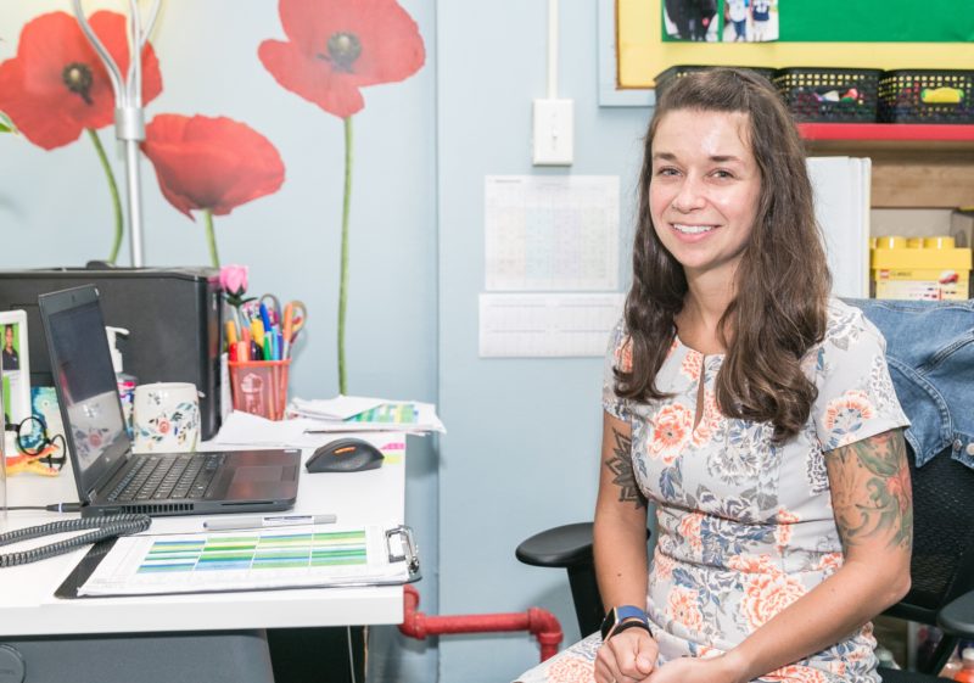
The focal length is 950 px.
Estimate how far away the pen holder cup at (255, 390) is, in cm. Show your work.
Endpoints: (231, 389), (288, 389)
Real size ≈ 10.9 cm
Size in the image = 288 − 231 = 57 px
Depth = focal length × real size / size in the image = 950 × 10.9 / 57 = 181.7 cm
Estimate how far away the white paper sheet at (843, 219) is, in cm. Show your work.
Endpoints: (838, 156), (838, 296)
Real size ≈ 26.1 cm
Size in the image = 296 − 156 = 140 px
Depth = focal length × real size / size in the image = 950 × 26.1 / 140 = 177.1 cm
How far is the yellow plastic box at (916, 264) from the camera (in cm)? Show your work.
Endpoints: (870, 263), (973, 263)
Real size ≈ 20.7 cm
Size in the image = 973 − 870 = 103 px
Depth = focal length × real size / size in the image = 950 × 20.7 / 103 = 190.9 cm
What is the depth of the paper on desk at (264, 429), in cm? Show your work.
Endpoints: (211, 440), (320, 444)
Real size ≈ 18.9 cm
Size in the image = √((320 − 211)² + (444 − 440)²) = 109 px
Depth = focal length × real size / size in the image = 950 × 18.9 / 109 = 164.7 cm
